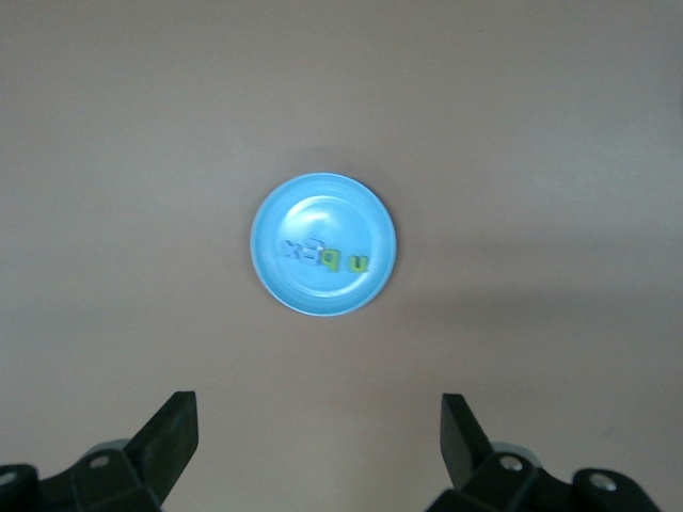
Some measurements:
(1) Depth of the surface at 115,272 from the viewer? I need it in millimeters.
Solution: Depth: 622 mm.
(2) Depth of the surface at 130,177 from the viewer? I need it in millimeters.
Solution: Depth: 602 mm.
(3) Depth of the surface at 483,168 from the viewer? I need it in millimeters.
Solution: Depth: 573 mm.
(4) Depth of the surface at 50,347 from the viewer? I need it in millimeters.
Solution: Depth: 644 mm.
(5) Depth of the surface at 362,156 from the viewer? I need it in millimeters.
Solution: Depth: 580 mm.
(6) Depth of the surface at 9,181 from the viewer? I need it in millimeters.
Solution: Depth: 613 mm.
